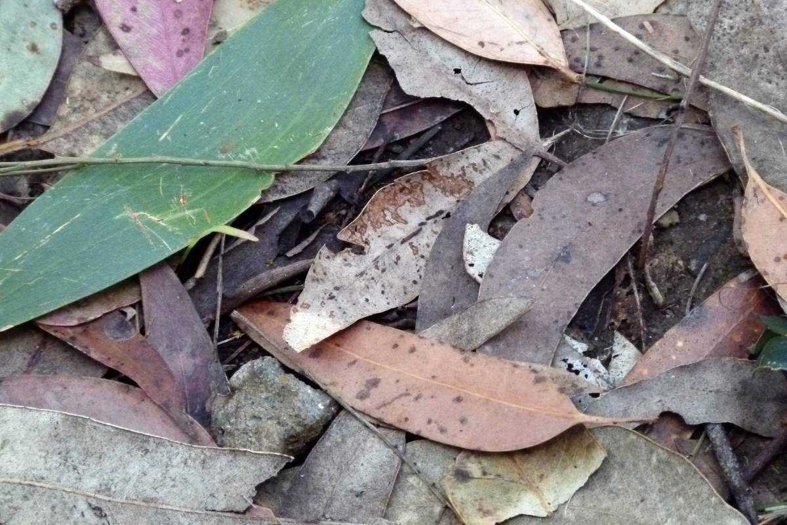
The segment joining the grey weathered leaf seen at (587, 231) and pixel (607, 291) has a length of 19 millimeters.
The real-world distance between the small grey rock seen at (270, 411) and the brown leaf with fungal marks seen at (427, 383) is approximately 46 millimeters.
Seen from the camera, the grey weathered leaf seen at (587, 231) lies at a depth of 332 millimeters.
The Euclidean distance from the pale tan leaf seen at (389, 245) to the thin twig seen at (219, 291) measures 54 millimeters.
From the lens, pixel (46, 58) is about 357 millimeters away.
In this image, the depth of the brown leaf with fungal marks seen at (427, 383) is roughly 319 millimeters.
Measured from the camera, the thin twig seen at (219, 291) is 338 millimeters away.
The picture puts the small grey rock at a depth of 319 millimeters.
